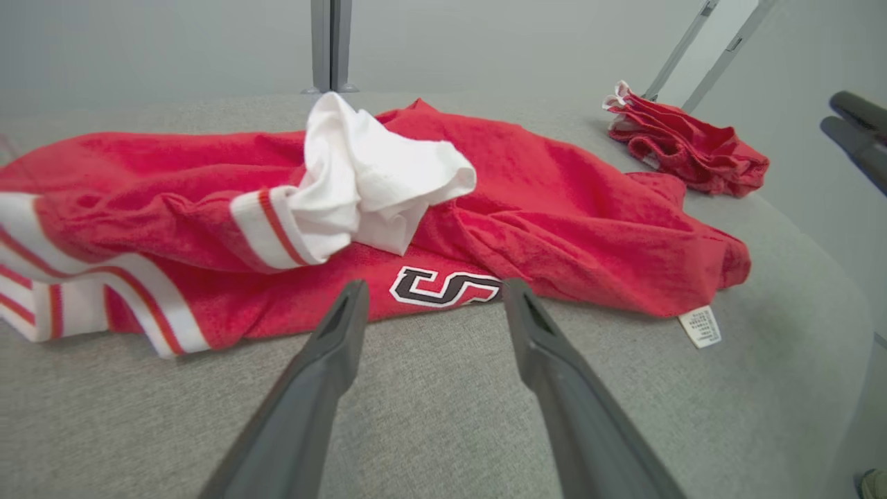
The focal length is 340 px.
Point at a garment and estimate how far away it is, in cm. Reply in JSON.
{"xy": [697, 151], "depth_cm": 33.6}
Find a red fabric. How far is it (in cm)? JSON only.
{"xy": [571, 226], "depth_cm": 19.7}
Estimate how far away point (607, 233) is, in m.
0.20
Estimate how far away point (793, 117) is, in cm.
78.4
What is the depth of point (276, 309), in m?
0.15
